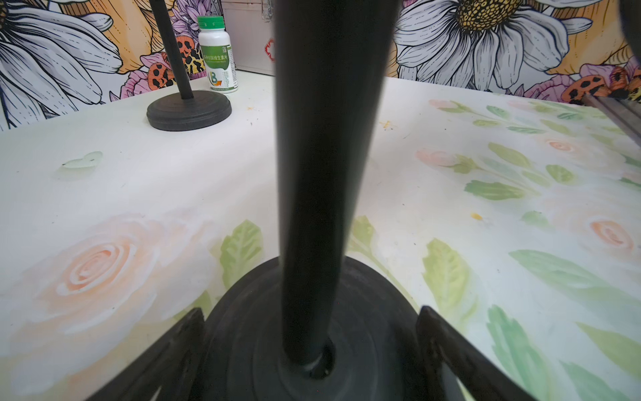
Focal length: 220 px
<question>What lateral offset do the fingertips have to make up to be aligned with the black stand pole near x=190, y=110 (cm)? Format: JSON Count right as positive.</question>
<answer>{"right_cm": -17.1}</answer>
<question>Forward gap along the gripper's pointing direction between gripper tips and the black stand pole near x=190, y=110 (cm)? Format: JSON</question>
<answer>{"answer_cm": 26.5}</answer>
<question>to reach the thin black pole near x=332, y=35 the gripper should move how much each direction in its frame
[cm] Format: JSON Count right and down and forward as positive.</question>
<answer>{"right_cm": 0.2, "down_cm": -9.2, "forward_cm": -2.6}</answer>
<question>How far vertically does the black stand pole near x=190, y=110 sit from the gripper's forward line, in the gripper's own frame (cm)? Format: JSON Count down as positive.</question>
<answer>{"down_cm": -4.4}</answer>
